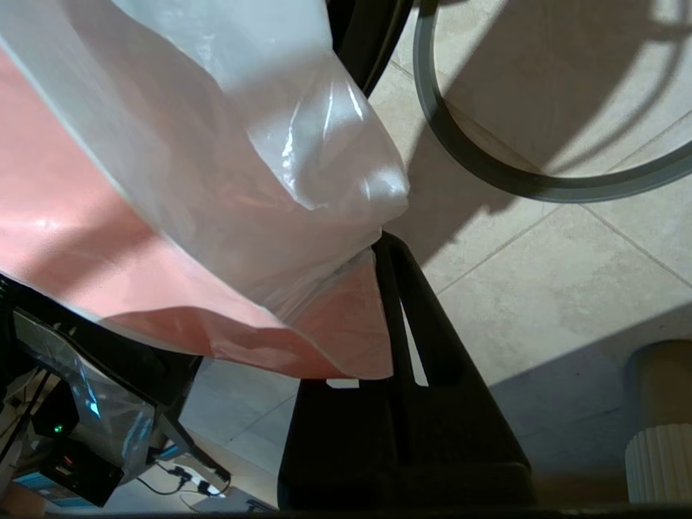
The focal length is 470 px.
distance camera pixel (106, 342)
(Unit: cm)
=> roughly 43cm
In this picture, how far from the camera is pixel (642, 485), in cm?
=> roughly 44cm
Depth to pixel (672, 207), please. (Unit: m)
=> roughly 0.41m
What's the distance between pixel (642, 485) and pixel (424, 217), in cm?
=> roughly 33cm
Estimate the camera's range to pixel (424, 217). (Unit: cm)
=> roughly 51cm
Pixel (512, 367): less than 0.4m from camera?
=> no
